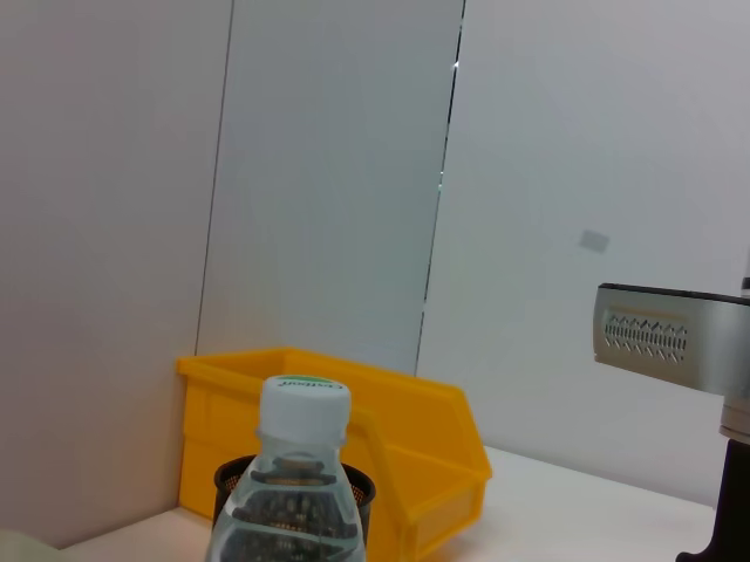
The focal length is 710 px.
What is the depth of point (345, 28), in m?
0.685
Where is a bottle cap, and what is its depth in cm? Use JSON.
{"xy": [302, 409], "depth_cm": 23.5}
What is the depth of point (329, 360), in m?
0.640
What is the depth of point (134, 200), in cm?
49.5
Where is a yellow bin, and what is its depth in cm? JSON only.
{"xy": [413, 438], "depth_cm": 59.4}
